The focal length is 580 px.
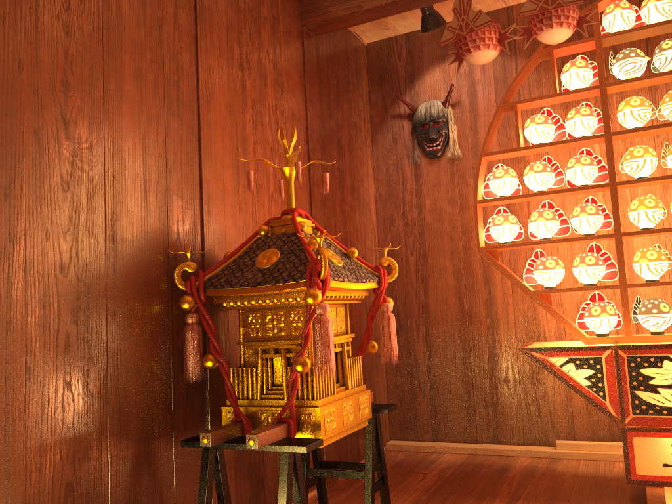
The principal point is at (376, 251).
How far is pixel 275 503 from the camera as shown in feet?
7.83

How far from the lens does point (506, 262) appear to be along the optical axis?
3.29 meters

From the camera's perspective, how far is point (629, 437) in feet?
7.54

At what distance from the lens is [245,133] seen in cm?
243

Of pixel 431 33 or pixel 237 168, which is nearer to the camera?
pixel 237 168

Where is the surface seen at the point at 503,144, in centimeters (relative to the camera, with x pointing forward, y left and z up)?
(334, -73, 62)

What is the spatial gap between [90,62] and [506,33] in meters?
1.65

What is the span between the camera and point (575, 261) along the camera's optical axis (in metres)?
2.56

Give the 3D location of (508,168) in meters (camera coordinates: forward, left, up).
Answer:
(2.71, -0.61, 0.39)

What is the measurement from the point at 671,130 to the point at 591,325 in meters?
0.90

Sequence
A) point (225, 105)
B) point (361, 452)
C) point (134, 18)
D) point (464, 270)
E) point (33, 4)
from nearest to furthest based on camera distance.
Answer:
point (33, 4), point (134, 18), point (225, 105), point (361, 452), point (464, 270)

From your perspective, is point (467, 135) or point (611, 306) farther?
point (467, 135)

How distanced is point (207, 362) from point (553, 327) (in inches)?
77.7

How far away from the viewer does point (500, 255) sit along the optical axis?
3.31m

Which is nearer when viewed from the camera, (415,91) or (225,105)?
(225,105)

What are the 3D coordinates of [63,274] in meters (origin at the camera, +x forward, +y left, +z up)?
(1.59, 0.86, -0.06)

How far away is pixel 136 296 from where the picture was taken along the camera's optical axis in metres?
1.82

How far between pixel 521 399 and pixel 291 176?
1.90 meters

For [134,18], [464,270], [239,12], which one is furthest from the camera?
[464,270]

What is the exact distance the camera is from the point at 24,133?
152 centimetres

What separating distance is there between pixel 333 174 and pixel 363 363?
1.07 meters

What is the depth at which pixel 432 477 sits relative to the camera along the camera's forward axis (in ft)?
9.19

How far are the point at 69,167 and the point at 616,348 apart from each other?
206cm
